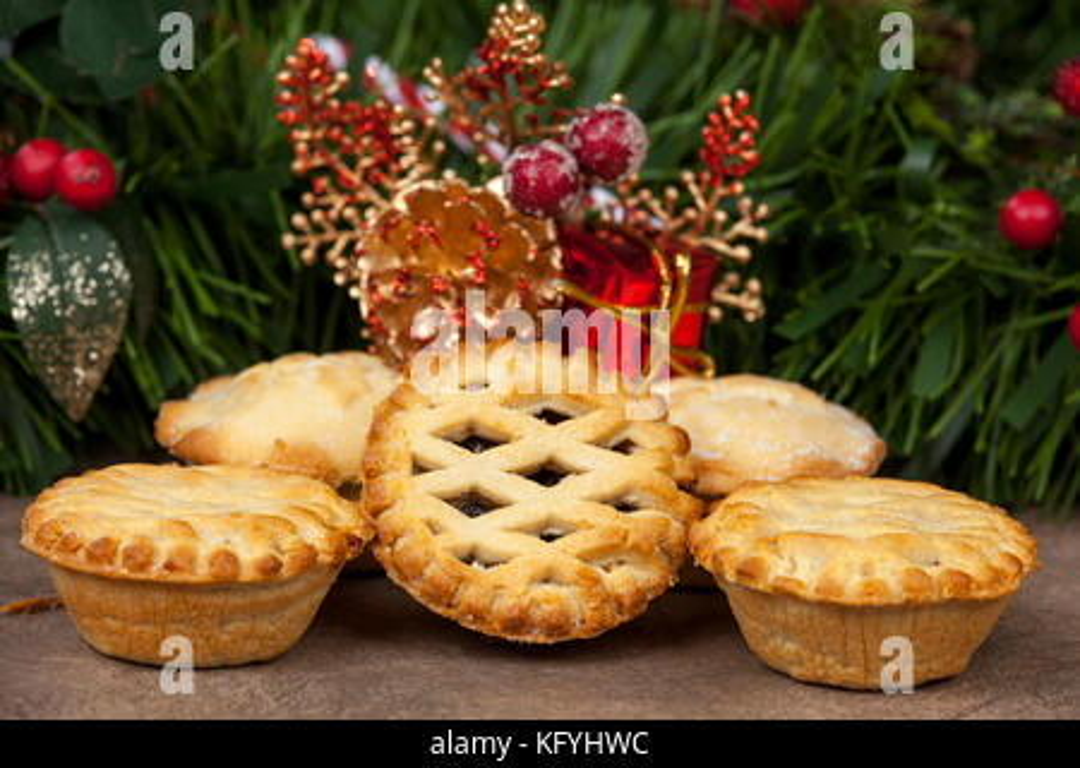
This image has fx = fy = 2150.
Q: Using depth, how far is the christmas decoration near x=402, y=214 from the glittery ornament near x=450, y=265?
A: 15 millimetres
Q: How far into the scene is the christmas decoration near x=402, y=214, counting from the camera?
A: 466 millimetres
